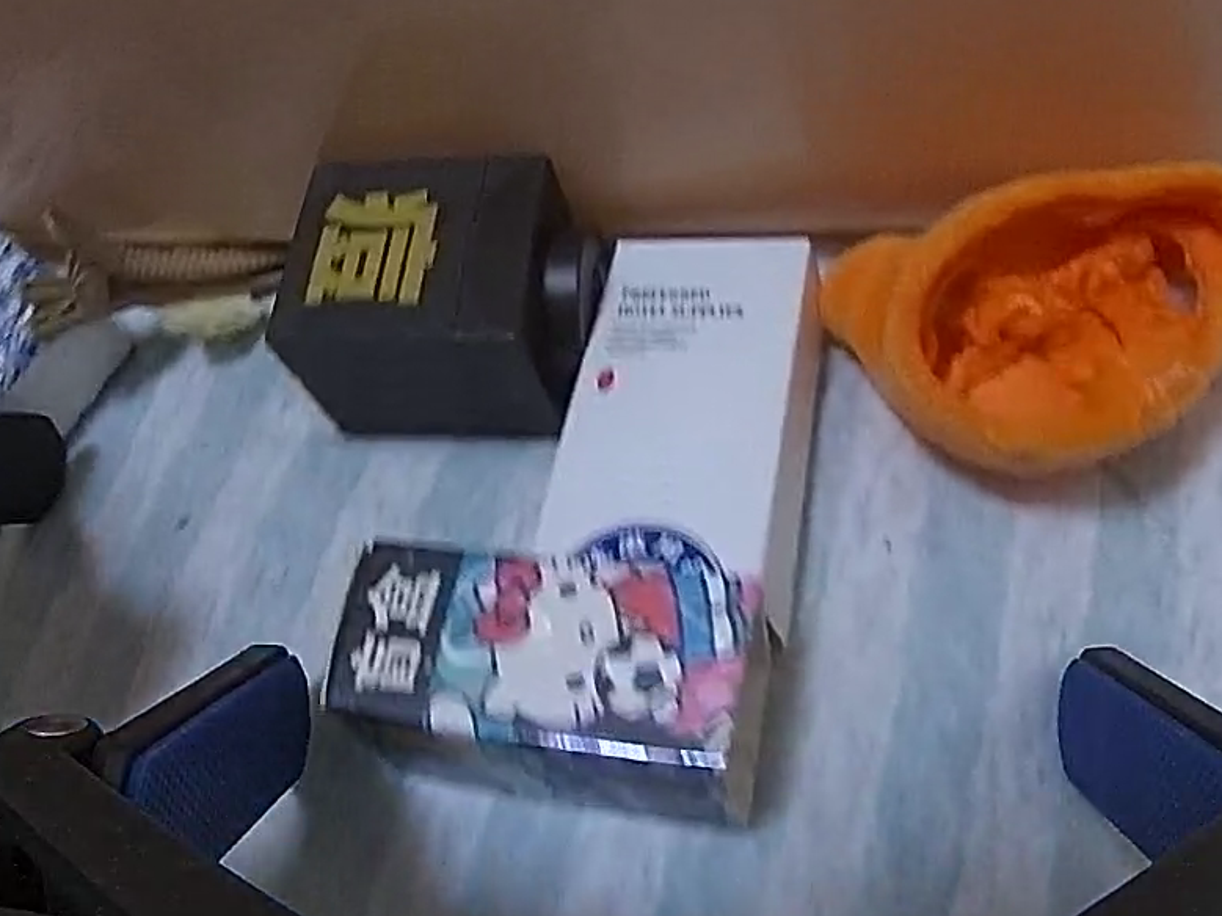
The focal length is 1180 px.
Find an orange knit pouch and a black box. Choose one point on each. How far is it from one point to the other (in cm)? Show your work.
Orange knit pouch: at (1065, 316), depth ≈ 15.7 cm
Black box: at (438, 295), depth ≈ 16.0 cm
Gap in the image plane ≈ 8.7 cm
Depth gap = 16.0 − 15.7 = 0.3 cm
Straight-line distance = √(gap in the image plane² + depth gap²) = √(8.7² + 0.3²) = 8.7 cm
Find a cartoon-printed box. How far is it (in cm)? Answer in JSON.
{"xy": [612, 670], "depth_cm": 12.9}
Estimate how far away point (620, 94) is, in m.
0.159
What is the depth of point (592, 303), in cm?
17.0
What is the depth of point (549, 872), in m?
0.140
